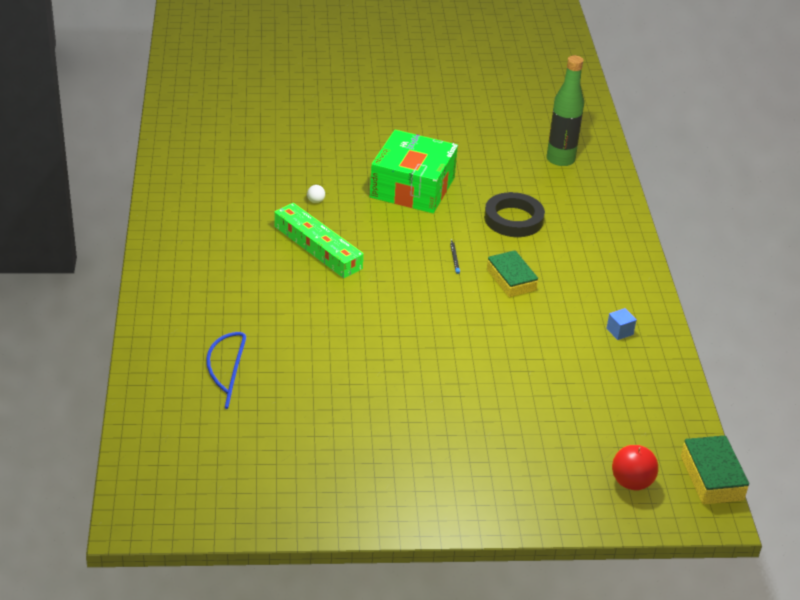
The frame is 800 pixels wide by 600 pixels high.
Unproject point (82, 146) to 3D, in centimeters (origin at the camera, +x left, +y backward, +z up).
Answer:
(90.8, -421.3, 43.9)

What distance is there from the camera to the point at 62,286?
3.723 meters

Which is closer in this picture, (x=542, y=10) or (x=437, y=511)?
(x=437, y=511)

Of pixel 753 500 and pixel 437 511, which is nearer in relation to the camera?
pixel 437 511

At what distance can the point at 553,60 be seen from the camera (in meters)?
3.333

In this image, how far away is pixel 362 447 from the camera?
234.9 cm

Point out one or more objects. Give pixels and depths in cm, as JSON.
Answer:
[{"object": "sponge", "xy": [714, 469], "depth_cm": 230.0}]

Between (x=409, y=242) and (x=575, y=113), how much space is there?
0.448 m

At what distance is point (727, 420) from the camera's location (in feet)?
11.406

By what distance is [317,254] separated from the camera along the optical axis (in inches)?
106.80

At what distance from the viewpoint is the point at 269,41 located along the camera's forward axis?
332.8 centimetres

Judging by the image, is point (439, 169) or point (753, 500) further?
point (753, 500)

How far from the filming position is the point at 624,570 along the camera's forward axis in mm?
3102

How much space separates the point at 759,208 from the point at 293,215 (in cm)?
185.8

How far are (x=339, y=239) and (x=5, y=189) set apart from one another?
4.031 ft

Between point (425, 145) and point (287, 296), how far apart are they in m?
0.466

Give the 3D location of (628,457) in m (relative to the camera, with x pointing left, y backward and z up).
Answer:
(-0.353, -2.276, -0.243)

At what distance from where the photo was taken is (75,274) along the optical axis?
148.15 inches
